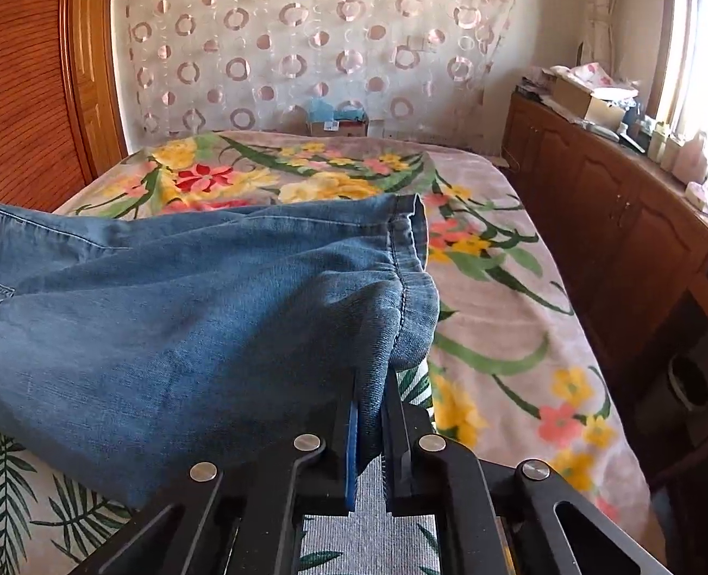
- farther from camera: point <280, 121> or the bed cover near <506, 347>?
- Point <280, 121>
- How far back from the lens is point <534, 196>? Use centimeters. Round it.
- 145 centimeters
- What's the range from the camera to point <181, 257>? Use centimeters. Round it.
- 23 centimeters
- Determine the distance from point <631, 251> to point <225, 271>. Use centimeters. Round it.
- 118 centimeters
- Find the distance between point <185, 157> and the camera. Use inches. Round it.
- 41 inches
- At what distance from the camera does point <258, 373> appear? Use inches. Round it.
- 6 inches
